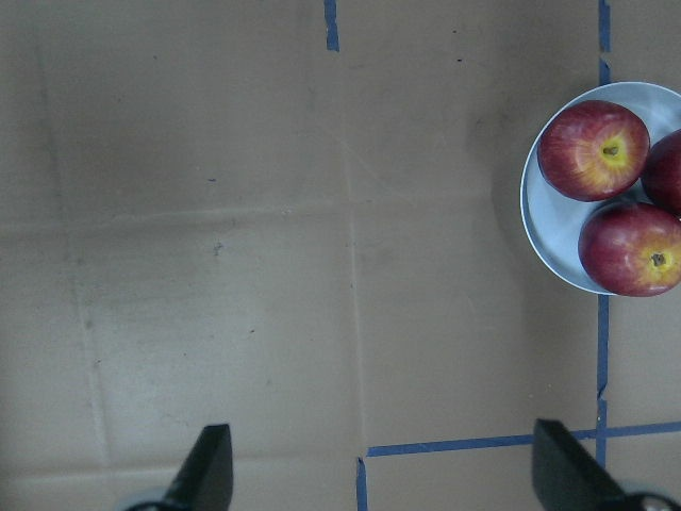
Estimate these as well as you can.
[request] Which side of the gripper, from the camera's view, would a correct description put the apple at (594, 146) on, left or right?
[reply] right
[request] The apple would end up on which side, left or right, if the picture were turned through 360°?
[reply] right
